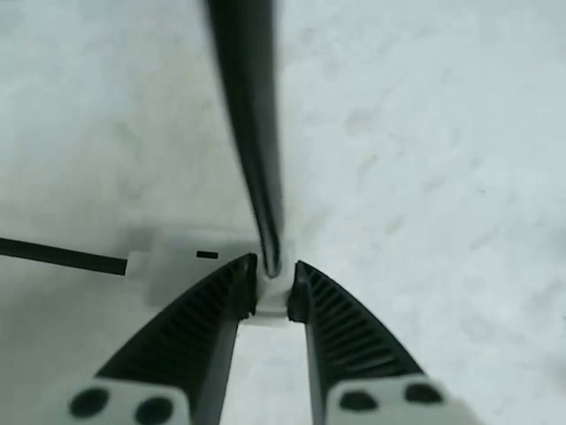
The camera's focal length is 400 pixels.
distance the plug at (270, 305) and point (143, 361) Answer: 0.049 meters
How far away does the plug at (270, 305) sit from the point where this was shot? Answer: 0.128 meters
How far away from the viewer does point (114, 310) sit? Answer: 0.147 meters
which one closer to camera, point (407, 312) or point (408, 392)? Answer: Point (408, 392)
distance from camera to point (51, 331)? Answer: 0.145 meters
